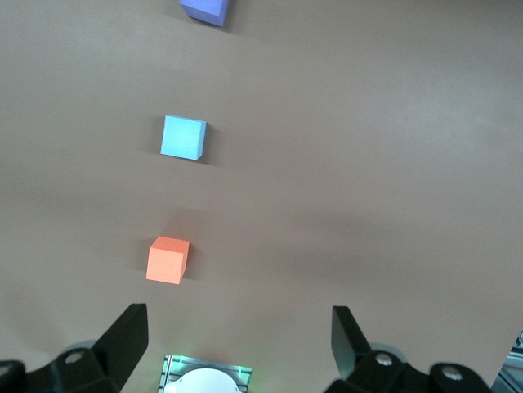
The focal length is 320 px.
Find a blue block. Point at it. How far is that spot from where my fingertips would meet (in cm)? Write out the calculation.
Where the fingertips would meet: pixel (242, 313), depth ≈ 16.4 cm
Blue block: pixel (184, 134), depth ≈ 51.3 cm
Ahead = object depth - fingertip depth = 51.3 - 16.4 = 34.9 cm
Right of the fingertips ≈ -11.8 cm
Down from the fingertips ≈ -16.2 cm
Total distance = √(ahead² + right² + down²) = √(34.9² + (-11.8)² + (-16.2)²) = 40.2 cm
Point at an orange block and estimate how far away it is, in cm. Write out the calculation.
Location: (167, 253)
Opposite edges: (164, 281), (170, 238)
Apparent size = √((170 - 164)² + (281 - 238)²) = 43 px
True size ≈ 8.0 cm
Depth = focal length × true size / apparent size = 320 × 8.0 / 43 = 59.5 cm
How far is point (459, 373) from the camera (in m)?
0.094
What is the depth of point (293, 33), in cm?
53.6
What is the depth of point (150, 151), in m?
0.575
